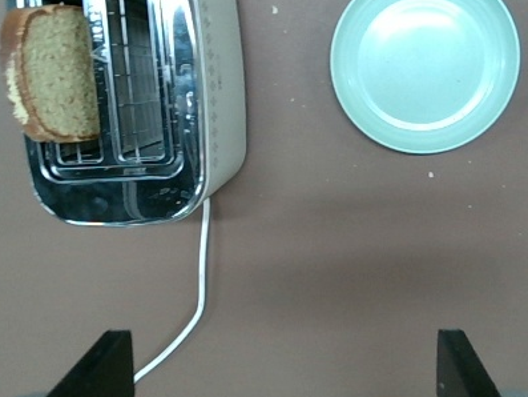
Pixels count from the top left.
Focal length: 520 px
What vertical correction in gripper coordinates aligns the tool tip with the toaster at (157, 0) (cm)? 15.3 cm up.
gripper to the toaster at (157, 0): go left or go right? Left.
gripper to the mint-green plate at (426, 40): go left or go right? Right.
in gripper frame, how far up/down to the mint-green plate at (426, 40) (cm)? 14.1 cm up.
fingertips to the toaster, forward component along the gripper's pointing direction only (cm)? 24.5 cm.
